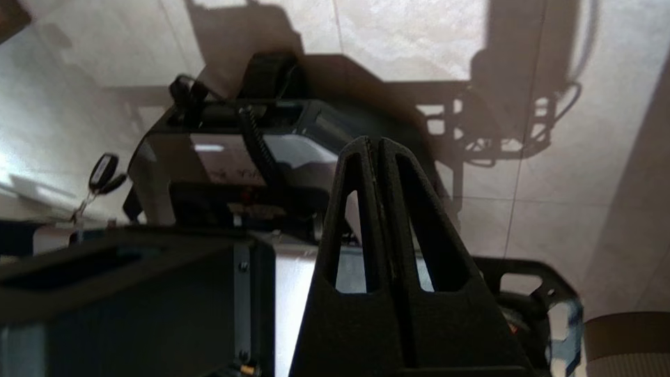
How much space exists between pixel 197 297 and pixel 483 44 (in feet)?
1.779

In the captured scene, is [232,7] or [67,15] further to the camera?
[67,15]

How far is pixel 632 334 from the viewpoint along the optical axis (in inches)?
42.49

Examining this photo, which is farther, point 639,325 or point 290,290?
point 639,325

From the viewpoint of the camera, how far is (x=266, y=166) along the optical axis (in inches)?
23.44

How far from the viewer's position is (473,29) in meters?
0.660

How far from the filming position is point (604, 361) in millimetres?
1089

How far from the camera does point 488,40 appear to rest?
0.665 metres

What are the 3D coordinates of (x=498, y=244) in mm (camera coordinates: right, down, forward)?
(366, 123, 1008)

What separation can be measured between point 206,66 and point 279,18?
7.58 inches

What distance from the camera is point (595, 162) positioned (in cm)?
78.5

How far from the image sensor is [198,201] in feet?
2.298

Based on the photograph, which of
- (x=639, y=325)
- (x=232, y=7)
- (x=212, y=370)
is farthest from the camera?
(x=639, y=325)

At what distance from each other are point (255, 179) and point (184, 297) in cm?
26.0

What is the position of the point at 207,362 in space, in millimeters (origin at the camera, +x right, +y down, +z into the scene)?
(-122, 164, 433)

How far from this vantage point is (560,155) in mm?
789

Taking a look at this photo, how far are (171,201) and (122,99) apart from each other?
368 mm

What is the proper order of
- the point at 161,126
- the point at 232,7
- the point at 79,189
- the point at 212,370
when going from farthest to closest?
the point at 79,189, the point at 232,7, the point at 161,126, the point at 212,370

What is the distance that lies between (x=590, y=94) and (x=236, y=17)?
58.9 cm

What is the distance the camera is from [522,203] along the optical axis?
2.936ft

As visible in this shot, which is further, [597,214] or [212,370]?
[597,214]

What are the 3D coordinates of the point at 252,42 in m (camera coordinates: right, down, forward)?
(-0.144, -0.256, 0.768)

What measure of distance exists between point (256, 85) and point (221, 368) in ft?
1.319
